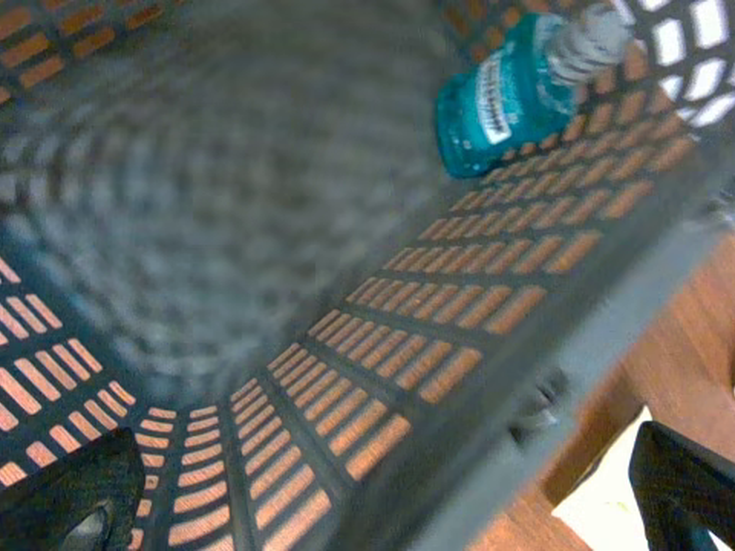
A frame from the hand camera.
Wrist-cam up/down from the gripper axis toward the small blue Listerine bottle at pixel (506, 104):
up
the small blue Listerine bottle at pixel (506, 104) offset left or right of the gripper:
right 7.4 centimeters
